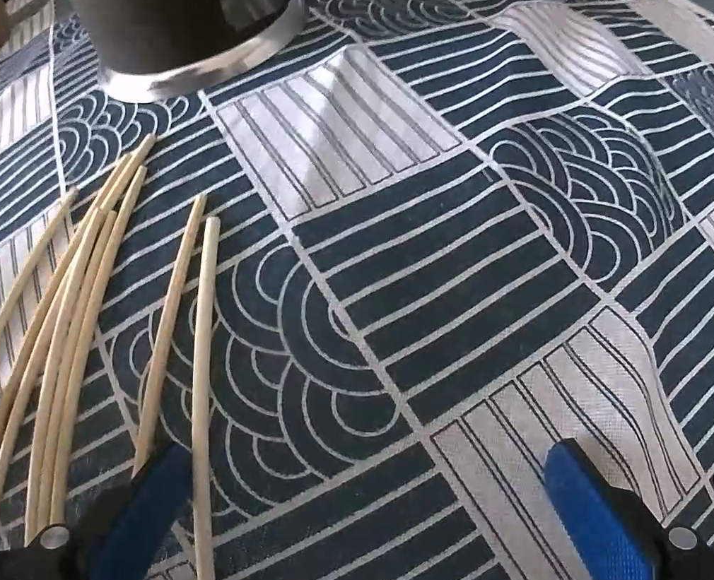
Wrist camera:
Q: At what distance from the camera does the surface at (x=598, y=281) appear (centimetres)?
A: 13.0 centimetres, roughly.
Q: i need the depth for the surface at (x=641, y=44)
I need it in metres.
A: Maybe 0.195 metres.
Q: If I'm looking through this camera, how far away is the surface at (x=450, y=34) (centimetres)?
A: That's 18.7 centimetres.
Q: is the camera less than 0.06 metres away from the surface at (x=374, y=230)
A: No
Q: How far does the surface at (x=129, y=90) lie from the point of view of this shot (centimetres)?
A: Depth: 17.6 centimetres.
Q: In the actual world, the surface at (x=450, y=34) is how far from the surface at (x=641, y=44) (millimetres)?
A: Somewhere around 131 millimetres.
